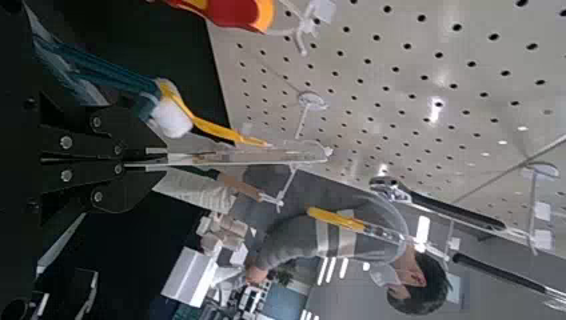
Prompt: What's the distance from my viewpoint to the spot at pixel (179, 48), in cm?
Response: Approximately 40.4 cm

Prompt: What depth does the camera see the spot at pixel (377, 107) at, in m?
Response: Approximately 0.345 m

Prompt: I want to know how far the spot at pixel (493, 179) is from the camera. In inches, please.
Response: Approximately 15.2 in

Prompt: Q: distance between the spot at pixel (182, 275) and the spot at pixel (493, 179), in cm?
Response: Approximately 115.5 cm

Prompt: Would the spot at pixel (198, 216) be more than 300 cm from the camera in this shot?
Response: No

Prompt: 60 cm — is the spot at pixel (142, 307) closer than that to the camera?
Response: No

